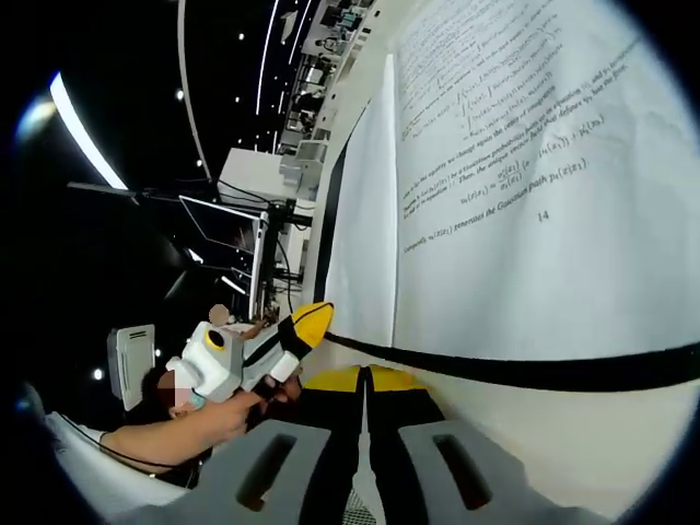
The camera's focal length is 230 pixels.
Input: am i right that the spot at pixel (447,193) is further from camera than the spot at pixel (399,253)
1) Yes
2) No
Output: 2
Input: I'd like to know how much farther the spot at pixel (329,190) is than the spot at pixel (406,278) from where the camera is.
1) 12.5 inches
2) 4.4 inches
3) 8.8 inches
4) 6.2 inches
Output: 1
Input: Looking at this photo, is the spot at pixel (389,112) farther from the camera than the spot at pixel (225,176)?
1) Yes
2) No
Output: 2
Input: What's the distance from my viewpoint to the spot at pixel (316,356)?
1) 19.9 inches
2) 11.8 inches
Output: 2
